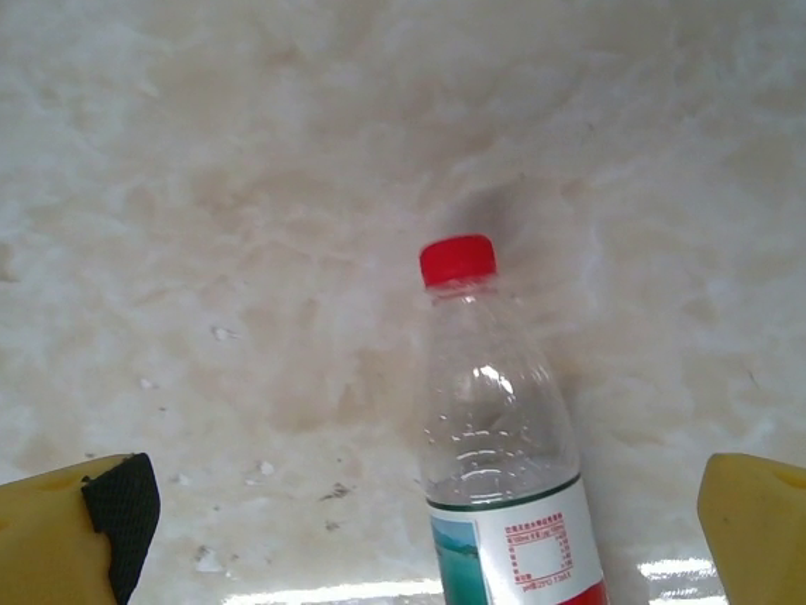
Find the distance between the bottle seen at (500,463) and the camera. Answer in cm. Format: JSON -> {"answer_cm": 20.0}
Which direction and how far sideways to align the fingertips with the bottle seen at (500,463) (cm)? Format: JSON Use signs: + is right. -> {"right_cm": 2.7}
